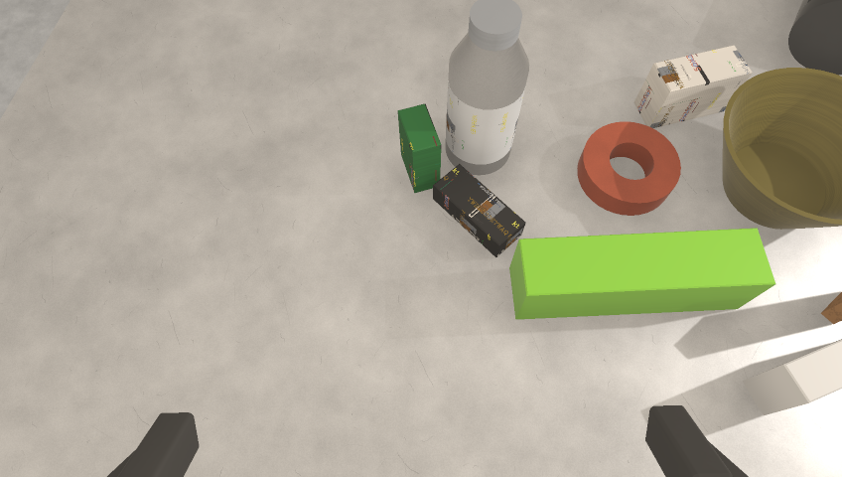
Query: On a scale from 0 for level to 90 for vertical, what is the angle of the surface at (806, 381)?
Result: 0°
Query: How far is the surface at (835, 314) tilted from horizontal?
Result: 90°
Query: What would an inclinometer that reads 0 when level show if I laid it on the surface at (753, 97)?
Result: 67°
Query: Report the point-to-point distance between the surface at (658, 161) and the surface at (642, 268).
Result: 10.8 cm
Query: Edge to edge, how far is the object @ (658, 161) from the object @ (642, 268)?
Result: 3.7 cm
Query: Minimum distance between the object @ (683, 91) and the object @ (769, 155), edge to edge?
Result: 1.6 cm
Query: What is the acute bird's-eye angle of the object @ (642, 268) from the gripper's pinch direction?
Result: 2°
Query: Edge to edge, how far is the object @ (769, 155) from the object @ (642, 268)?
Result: 1.7 cm
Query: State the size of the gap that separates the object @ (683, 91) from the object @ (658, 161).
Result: 1.3 cm
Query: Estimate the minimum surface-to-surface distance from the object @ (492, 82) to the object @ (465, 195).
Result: 0.7 cm
